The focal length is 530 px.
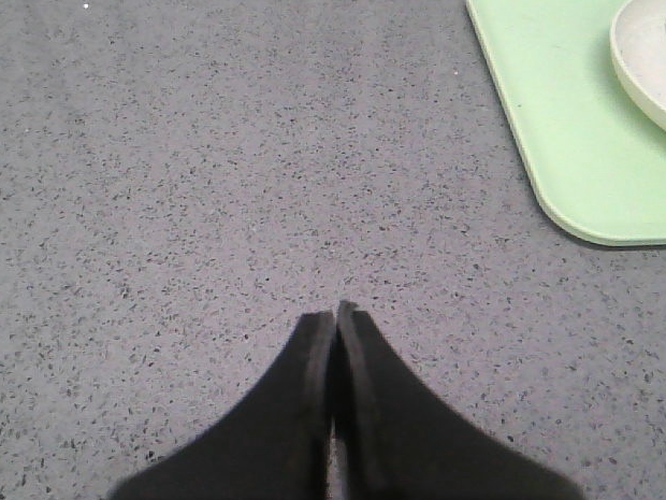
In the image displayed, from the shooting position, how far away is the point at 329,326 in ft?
0.369

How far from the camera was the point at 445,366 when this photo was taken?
0.245 m

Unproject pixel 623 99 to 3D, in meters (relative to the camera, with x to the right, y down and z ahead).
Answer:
(0.195, -0.101, 0.352)

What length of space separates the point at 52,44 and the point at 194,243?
21.6 centimetres

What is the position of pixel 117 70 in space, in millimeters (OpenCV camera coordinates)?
(-149, -124, 362)

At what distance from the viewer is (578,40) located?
390mm

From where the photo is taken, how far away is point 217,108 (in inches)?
13.47

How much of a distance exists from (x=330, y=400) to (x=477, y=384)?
0.159 meters

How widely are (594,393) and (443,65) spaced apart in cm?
24.0

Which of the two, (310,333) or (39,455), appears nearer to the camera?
(310,333)

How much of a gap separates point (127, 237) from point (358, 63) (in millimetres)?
201

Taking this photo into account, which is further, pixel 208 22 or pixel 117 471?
pixel 208 22

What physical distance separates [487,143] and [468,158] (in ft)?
0.064

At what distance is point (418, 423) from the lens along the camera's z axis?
74 mm

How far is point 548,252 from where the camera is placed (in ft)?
0.928

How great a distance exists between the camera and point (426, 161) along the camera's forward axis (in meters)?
0.319

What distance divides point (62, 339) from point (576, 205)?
0.276 m

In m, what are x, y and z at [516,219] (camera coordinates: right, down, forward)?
(0.102, -0.017, 0.294)

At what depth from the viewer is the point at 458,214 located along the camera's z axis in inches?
11.65

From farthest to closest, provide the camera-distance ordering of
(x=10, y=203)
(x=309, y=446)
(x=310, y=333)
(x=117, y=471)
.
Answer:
(x=10, y=203), (x=117, y=471), (x=310, y=333), (x=309, y=446)

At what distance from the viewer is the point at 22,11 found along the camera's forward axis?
0.400m

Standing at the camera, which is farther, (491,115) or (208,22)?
(208,22)

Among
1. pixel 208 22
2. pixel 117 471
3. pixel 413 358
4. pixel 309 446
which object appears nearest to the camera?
pixel 309 446
